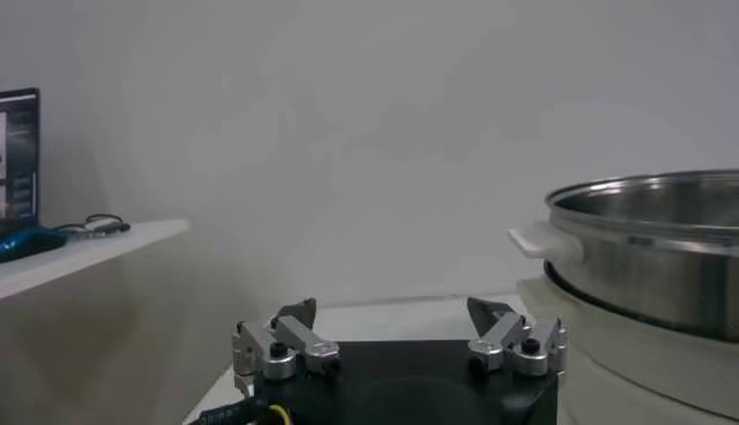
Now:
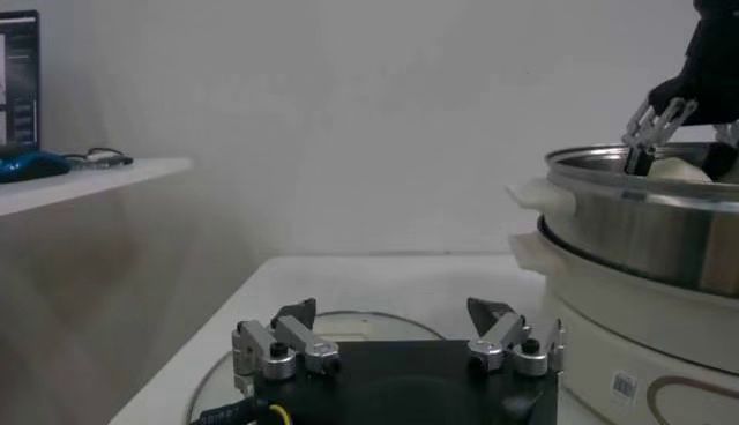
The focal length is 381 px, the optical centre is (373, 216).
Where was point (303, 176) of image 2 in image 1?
[302, 227]
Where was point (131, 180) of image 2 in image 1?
[127, 249]
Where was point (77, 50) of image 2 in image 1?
[76, 120]
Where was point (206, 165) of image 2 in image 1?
[204, 223]
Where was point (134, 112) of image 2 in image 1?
[132, 175]
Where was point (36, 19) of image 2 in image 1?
[36, 95]
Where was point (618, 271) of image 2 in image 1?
[635, 321]
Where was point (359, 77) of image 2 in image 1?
[352, 127]
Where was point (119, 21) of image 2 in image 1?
[116, 90]
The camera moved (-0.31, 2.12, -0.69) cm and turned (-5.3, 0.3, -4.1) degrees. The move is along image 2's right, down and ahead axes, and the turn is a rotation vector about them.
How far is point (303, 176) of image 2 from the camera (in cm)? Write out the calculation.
Match in image 1: (302, 227)
Lens distortion: small
With the camera's turn undone = (302, 227) rotated by (5.3, -0.3, 4.1) degrees = (300, 187)
Disparity in y = 187 - 176 = 11 px
Pixels from centre = 187 - 216 = -29 px
Depth = (focal length * move down - pixels from centre * move ahead) / disparity = (381 * 2.12 - (-29) * (-0.69)) / 11 = (807.72 - 20.01) / 11 = 787.71 / 11 = 71.6 cm
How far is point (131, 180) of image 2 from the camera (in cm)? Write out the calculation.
Match in image 1: (127, 249)
Lens distortion: small
With the camera's turn undone = (127, 249) rotated by (5.3, -0.3, 4.1) degrees = (124, 196)
Disparity in y = 196 - 180 = 16 px
Pixels from centre = 196 - 216 = -20 px
Depth = (focal length * move down - pixels from centre * move ahead) / disparity = (381 * 2.12 - (-20) * (-0.69)) / 16 = (807.72 - 13.8) / 16 = 793.92 / 16 = 49.6 cm
